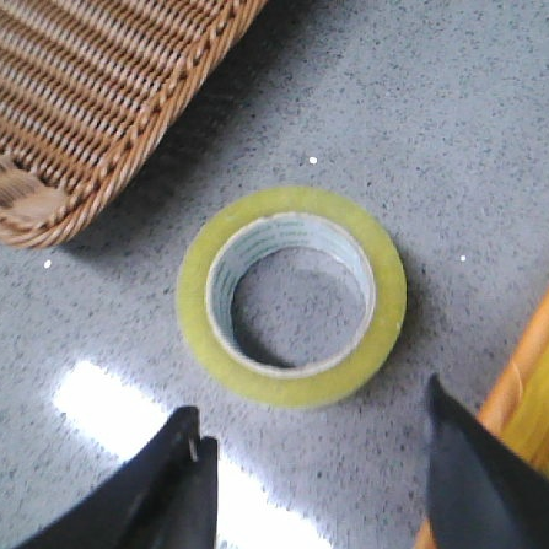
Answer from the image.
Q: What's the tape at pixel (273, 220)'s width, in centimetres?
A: Maybe 11.0 cm.
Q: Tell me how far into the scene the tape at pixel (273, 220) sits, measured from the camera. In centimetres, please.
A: About 30.2 cm.
